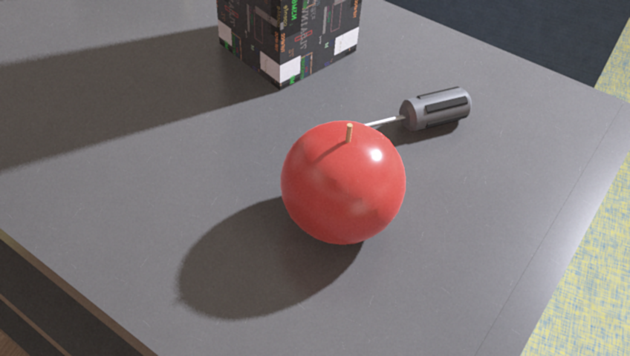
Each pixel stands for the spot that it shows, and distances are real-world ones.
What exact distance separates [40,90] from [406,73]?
24.0 centimetres

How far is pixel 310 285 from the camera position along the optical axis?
29.2 cm

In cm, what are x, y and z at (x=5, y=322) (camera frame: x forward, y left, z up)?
(57.9, 30.0, -14.0)

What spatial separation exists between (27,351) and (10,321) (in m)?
0.041

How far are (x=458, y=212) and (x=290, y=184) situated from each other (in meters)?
0.102

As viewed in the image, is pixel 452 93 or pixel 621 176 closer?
pixel 452 93

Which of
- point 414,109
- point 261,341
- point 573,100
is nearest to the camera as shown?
point 261,341

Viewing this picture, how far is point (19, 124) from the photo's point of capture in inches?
14.08

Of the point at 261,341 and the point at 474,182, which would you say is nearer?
the point at 261,341

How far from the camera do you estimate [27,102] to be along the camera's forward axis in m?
0.371

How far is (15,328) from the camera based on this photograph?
57.5 centimetres

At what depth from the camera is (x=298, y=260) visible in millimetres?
302

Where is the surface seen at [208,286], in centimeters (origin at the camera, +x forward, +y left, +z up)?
(28.9, 5.2, -5.3)

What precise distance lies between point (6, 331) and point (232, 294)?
0.395 metres

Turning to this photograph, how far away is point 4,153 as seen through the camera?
341 millimetres

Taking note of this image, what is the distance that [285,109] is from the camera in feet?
1.243

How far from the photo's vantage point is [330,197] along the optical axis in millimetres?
271
